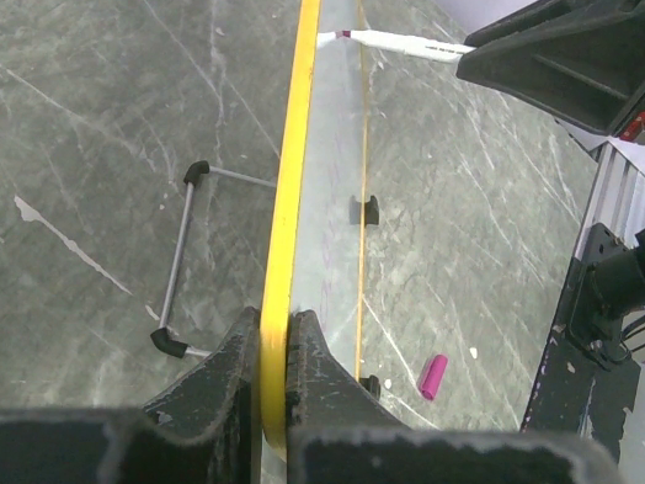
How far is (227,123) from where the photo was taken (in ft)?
1.51

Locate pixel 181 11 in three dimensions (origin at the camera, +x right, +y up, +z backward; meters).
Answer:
(-0.131, 0.213, -0.493)

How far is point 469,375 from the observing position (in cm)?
47.9

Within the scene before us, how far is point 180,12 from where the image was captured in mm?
492

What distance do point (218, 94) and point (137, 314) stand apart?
219 mm

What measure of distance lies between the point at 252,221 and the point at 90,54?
0.19 meters

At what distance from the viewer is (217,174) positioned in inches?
17.05

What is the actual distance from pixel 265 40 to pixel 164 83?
0.14 metres

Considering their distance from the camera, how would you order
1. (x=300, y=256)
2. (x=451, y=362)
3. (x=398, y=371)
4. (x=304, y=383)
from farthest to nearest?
(x=451, y=362) → (x=398, y=371) → (x=300, y=256) → (x=304, y=383)

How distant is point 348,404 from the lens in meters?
0.08

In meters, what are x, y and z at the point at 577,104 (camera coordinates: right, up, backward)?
(0.124, 0.067, -0.264)

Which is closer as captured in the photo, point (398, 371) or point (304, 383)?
point (304, 383)

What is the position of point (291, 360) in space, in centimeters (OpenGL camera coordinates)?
(-0.6, -2.4, -10.6)

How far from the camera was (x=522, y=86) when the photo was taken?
27.0 centimetres

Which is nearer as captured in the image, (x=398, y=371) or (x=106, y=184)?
(x=106, y=184)

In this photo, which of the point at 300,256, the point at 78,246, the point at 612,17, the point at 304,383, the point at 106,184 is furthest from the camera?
the point at 106,184

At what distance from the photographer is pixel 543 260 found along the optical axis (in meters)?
0.60

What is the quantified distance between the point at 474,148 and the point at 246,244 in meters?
0.34

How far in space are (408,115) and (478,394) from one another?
1.006ft

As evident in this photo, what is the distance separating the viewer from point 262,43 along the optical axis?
531mm

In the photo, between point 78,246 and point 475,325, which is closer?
point 78,246

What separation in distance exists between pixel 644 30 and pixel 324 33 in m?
0.13

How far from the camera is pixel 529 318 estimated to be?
55.2cm
